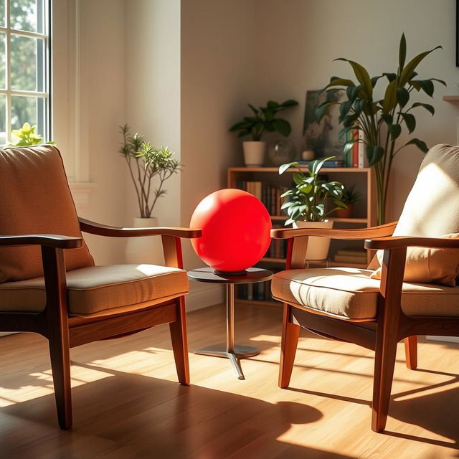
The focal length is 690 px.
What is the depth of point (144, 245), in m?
4.102
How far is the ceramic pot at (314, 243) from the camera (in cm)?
417.2
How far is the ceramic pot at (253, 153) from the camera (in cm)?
465.6
